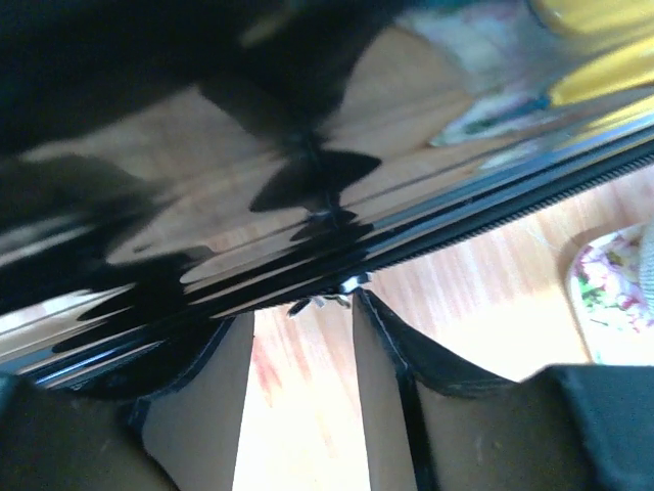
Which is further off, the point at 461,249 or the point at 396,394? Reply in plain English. Given the point at 461,249 and the point at 396,394, the farther one from the lens is the point at 461,249.
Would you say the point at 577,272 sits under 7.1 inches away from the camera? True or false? False
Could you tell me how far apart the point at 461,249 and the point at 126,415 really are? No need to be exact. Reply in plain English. The point at 126,415 lies at a distance from the point at 461,249 of about 9 inches.
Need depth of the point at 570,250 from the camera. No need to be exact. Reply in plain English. The distance from the camera to the point at 570,250 is 10 inches.
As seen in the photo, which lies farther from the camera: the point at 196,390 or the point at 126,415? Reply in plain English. Ranking the point at 196,390 and the point at 126,415 by depth, the farther comes out as the point at 196,390.
